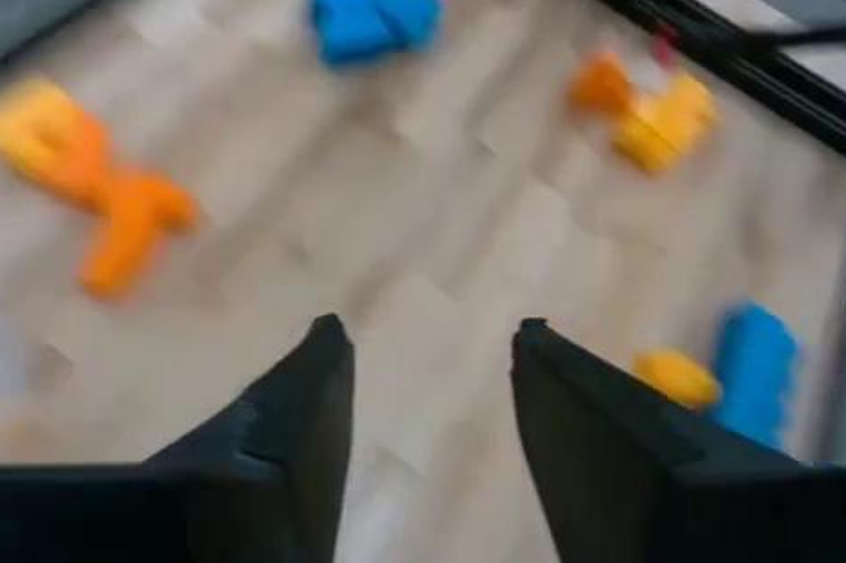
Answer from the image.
Prompt: Horizontally in the camera view, the space between the curved orange plastic block seen at x=146, y=206 and the small yellow block seen at x=664, y=370 lies on which side of the small yellow block seen at x=664, y=370, right or left?
Response: left

Prompt: If a divider were set up midway between the curved orange plastic block seen at x=146, y=206 and the small yellow block seen at x=664, y=370, which compartment would the curved orange plastic block seen at x=146, y=206 end up in, from the camera's view: left or right?
Response: left

